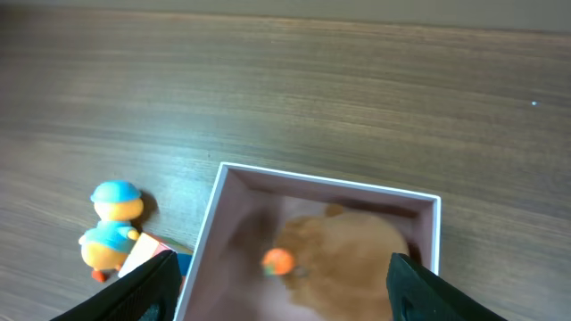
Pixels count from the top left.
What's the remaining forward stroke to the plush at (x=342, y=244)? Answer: Around 12.5 cm
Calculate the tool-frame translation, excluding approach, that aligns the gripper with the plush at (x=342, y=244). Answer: Right: 5.0 cm and down: 9.9 cm
